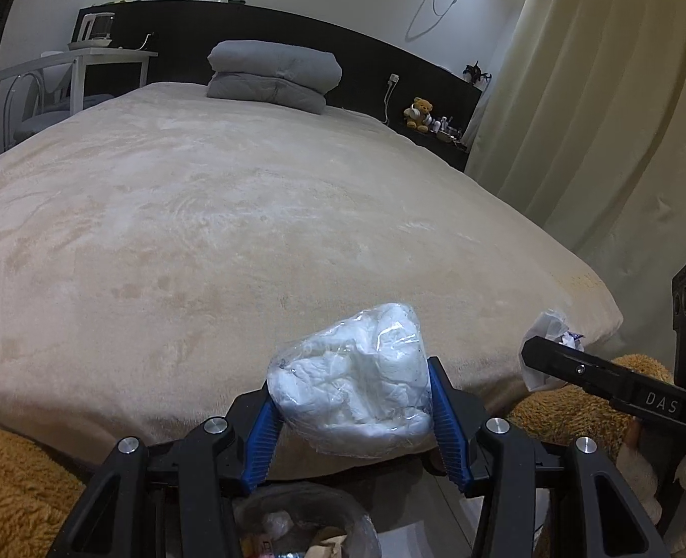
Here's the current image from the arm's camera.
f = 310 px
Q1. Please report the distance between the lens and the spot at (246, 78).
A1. approx. 49.0 inches

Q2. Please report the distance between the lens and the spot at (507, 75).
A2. approx. 63.4 inches

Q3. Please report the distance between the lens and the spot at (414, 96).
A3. approx. 77.8 inches

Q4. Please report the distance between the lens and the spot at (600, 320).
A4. approx. 18.7 inches

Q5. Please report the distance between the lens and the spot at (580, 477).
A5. approx. 1.8 inches

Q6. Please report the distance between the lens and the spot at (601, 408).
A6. approx. 8.8 inches

